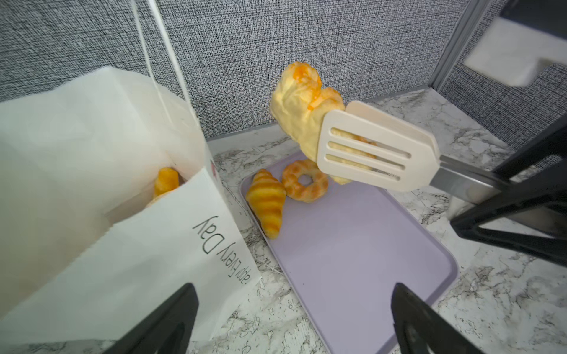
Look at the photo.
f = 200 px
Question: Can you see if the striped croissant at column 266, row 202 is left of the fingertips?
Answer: Yep

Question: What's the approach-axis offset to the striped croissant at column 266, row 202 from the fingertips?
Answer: Close to 0.262 meters.

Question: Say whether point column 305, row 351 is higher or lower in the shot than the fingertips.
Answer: In the shot, point column 305, row 351 appears lower than the fingertips.

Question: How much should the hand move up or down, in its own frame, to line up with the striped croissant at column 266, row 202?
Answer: Move the gripper 0.117 meters down.

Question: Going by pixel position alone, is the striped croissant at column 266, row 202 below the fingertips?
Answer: Nope.

